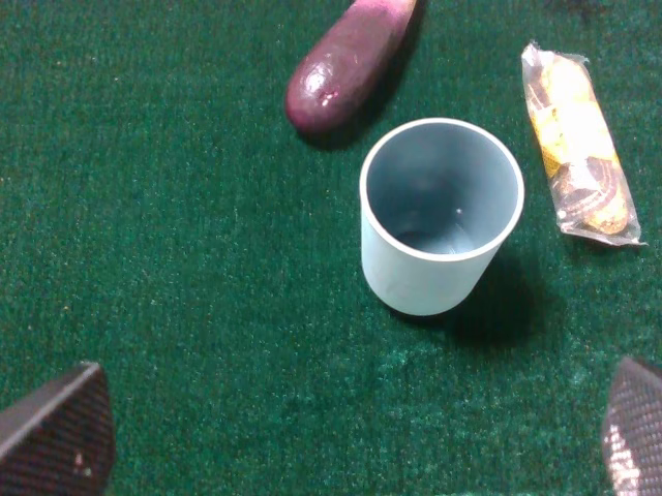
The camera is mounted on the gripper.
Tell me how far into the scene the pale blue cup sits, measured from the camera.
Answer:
14.4 in
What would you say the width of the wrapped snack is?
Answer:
1.6 in
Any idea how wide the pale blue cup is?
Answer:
2.8 in
